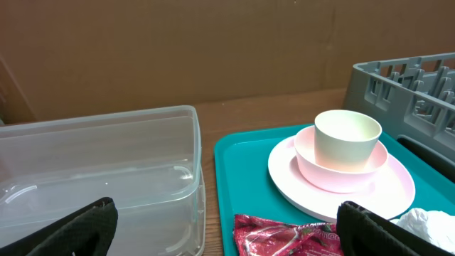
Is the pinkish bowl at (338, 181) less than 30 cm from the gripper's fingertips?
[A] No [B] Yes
B
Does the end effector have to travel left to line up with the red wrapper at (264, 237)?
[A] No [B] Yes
A
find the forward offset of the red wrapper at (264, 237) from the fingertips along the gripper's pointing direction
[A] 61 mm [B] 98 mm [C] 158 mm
B
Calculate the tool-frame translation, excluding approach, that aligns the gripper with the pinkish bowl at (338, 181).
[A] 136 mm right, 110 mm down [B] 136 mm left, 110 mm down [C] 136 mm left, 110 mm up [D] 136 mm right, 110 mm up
A
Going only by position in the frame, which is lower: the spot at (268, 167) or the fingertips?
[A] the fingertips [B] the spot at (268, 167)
A
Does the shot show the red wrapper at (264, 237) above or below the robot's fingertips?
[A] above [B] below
B
